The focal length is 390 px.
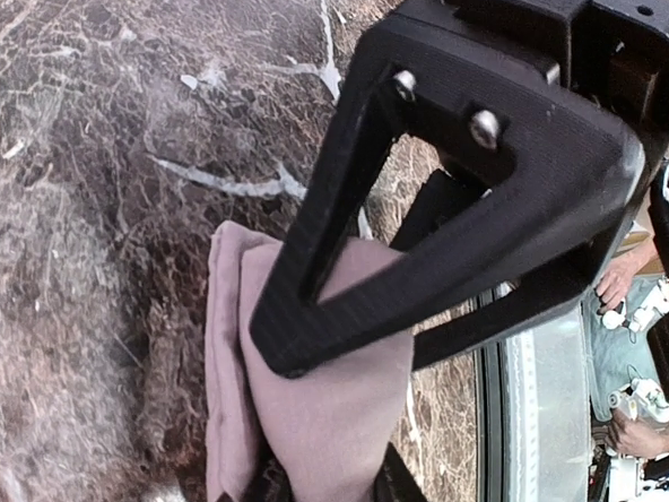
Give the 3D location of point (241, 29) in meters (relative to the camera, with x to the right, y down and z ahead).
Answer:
(-0.034, -0.083, 0.126)

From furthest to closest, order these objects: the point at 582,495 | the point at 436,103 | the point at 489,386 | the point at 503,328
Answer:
the point at 582,495 → the point at 489,386 → the point at 503,328 → the point at 436,103

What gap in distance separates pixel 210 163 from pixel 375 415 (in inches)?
3.11

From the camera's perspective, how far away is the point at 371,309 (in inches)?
2.52

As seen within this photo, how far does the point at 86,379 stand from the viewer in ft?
0.217

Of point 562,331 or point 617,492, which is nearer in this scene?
point 562,331

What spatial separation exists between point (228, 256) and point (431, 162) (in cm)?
15.7

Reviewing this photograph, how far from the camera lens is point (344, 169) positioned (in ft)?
0.245

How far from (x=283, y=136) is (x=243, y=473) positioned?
0.104m

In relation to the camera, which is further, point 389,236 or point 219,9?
point 389,236

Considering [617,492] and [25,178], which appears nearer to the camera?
[25,178]

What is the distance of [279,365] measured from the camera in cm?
7.3

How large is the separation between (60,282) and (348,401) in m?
0.066

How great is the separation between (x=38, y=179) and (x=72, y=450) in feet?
0.191

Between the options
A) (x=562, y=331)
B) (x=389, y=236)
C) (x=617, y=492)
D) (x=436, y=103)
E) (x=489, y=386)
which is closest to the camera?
(x=436, y=103)

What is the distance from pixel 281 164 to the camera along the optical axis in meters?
0.125

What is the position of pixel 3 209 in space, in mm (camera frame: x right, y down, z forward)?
(-69, -9, 60)

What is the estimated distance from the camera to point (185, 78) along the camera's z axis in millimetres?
103

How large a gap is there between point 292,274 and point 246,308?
17mm

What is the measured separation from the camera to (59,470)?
0.055m

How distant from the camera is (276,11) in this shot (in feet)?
0.476

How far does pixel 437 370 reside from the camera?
0.170 meters

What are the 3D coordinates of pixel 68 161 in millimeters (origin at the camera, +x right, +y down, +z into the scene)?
(-61, -21, 73)
